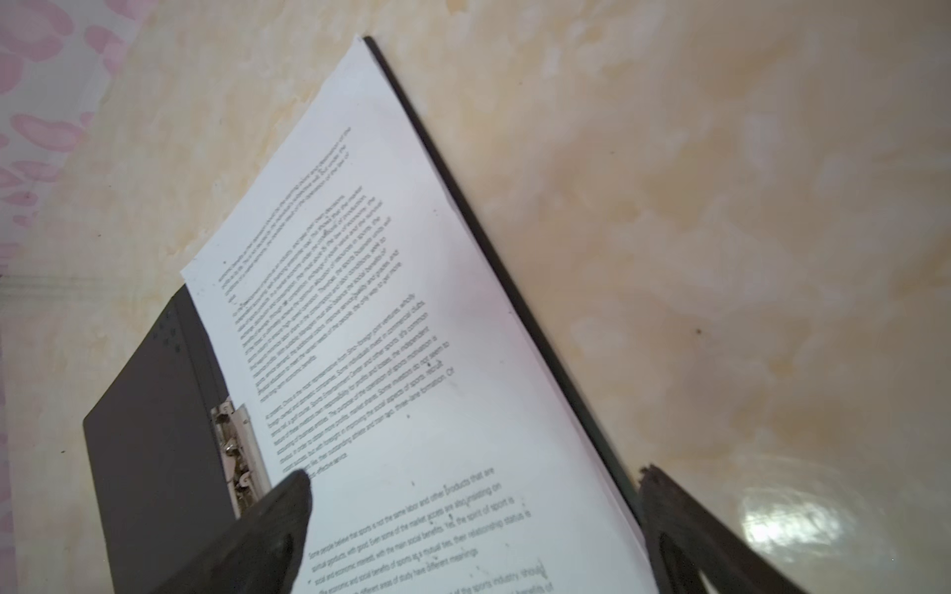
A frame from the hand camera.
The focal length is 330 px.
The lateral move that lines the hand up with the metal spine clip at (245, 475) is 15.2cm to the left.
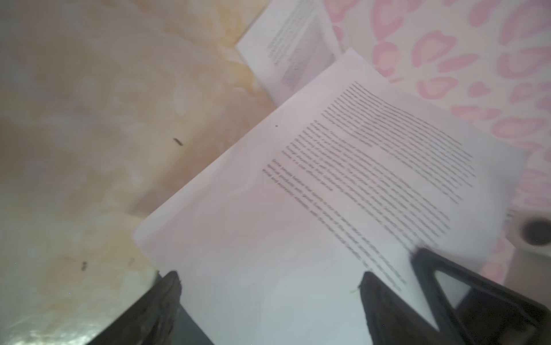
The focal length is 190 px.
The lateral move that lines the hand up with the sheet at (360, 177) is 8.4cm to the right.
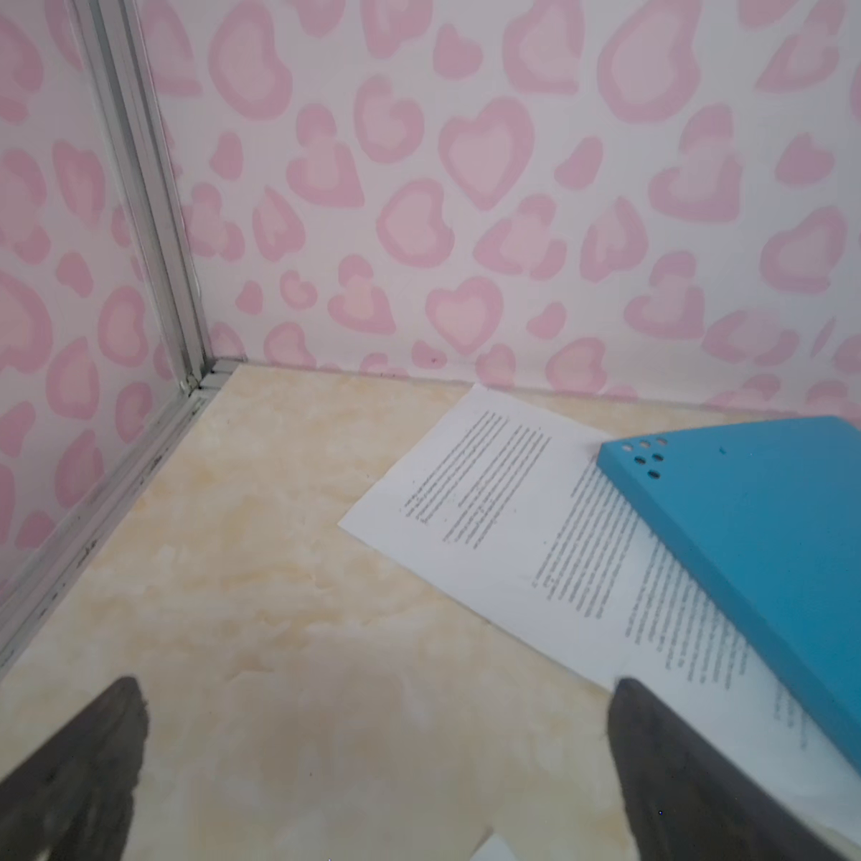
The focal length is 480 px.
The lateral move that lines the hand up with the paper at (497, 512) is 9.3cm to the right.
